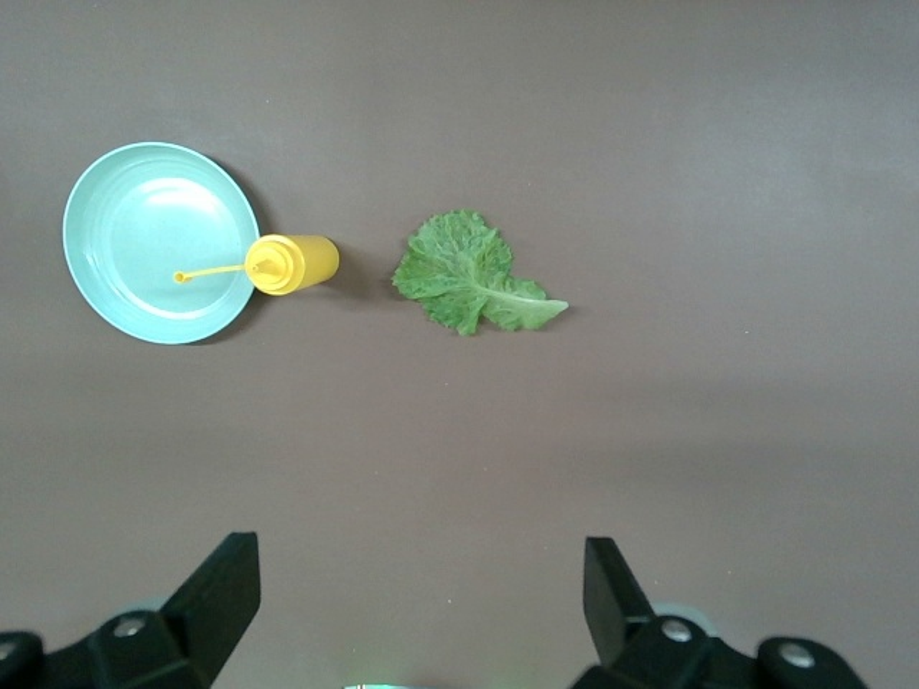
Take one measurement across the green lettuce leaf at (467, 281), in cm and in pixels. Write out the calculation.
Physical span ≈ 14.0 cm
Edges: (418, 230), (514, 330)
Apparent span = sqrt((514 - 418)^2 + (330 - 230)^2) = 139 px
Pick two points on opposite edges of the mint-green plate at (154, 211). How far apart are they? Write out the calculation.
Physical span ≈ 20.0 cm
Edges: (148, 340), (169, 144)
Apparent span = sqrt((169 - 148)^2 + (340 - 144)^2) = 197 px
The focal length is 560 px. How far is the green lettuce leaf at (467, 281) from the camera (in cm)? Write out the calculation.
Distance = focal length * physical span / apparent span = 560 * 14.0 / 139 = 56.4 cm
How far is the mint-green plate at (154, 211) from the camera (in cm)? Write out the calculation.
Distance = focal length * physical span / apparent span = 560 * 20.0 / 197 = 56.9 cm
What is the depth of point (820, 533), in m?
0.63
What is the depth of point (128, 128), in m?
0.56
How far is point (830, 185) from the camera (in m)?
0.56
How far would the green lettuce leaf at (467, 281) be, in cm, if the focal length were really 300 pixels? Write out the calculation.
Distance = focal length * physical span / apparent span = 300 * 14.0 / 139 = 30.2 cm
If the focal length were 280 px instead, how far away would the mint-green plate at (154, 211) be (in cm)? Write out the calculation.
Distance = focal length * physical span / apparent span = 280 * 20.0 / 197 = 28.4 cm
